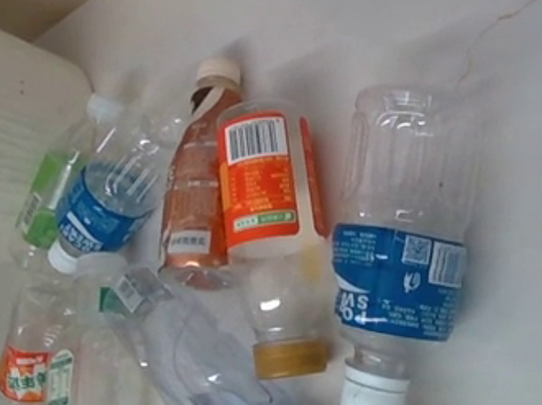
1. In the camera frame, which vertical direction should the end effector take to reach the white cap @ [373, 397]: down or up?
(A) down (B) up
(A)
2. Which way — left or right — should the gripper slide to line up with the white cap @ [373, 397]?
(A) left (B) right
(B)
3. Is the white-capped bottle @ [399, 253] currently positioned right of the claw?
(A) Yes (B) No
(A)
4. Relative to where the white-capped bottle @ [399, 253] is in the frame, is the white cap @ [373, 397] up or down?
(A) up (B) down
(B)
